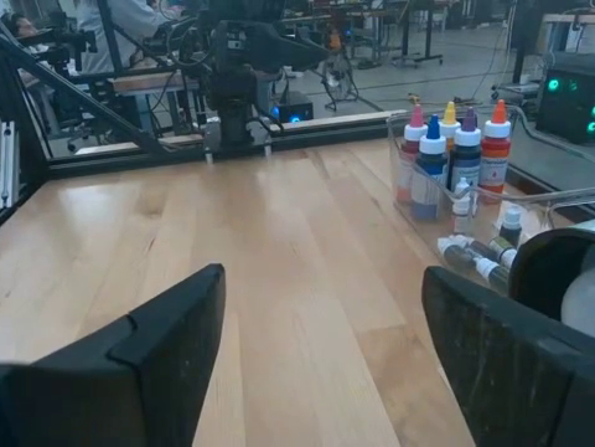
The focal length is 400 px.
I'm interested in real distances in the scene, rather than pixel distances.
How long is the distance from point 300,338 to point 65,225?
38.7 cm

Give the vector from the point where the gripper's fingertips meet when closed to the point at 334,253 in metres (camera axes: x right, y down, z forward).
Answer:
(0.031, 0.014, 0.317)

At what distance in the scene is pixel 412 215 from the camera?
1.569ft

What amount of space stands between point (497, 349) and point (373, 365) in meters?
0.23

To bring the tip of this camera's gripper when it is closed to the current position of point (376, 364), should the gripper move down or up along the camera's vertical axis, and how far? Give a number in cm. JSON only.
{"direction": "down", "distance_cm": 8.4}

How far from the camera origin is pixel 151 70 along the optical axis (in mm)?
1729

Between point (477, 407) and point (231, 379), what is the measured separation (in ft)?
0.78

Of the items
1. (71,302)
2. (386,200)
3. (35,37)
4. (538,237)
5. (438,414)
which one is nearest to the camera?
(538,237)

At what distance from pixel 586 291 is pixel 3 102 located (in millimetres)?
764

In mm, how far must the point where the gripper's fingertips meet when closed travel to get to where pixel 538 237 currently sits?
132

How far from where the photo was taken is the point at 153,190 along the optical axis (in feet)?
2.02

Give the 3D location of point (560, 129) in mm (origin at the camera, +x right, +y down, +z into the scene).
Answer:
(2070, -736, 3173)

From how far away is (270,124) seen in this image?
78.9cm

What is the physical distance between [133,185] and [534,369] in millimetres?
649

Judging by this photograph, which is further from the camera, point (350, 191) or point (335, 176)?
point (335, 176)

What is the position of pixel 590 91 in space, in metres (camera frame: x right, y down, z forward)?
(2.127, -0.959, 2.931)

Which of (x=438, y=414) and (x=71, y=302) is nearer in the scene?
(x=438, y=414)

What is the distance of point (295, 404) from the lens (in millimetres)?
269

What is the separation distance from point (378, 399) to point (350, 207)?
28.4cm

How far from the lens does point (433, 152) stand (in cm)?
43.9

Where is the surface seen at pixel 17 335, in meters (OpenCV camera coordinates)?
(-0.248, 0.099, 0.345)

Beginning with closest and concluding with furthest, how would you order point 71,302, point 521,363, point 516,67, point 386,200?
1. point 521,363
2. point 71,302
3. point 386,200
4. point 516,67

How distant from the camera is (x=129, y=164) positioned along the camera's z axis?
0.70m

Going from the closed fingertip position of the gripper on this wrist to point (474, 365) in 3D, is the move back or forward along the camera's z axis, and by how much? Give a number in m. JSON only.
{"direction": "back", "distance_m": 0.025}

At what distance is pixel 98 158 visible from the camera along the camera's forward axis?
717 millimetres

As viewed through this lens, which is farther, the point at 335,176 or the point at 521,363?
the point at 335,176

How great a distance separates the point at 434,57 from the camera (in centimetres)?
400.1
